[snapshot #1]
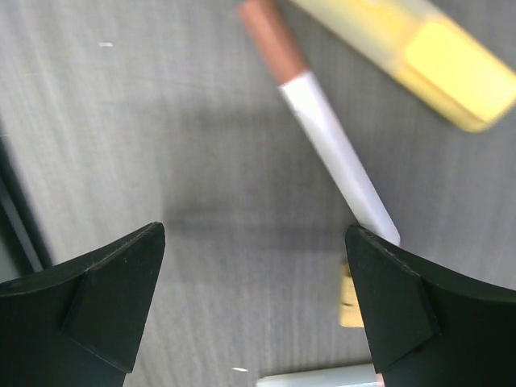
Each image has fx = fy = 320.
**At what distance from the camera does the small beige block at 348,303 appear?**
15.3 cm

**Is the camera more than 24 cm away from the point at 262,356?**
no

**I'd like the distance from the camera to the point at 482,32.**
11.2 cm

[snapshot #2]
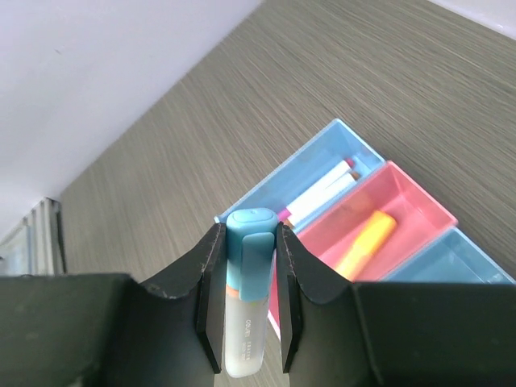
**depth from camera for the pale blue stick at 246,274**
14.4 cm

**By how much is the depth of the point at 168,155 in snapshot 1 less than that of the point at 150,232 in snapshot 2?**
35.1 cm

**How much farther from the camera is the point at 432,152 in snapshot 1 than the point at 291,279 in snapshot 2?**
4.9 cm

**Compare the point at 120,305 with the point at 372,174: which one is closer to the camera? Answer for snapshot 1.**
the point at 120,305

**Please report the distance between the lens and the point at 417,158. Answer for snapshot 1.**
13.3 cm

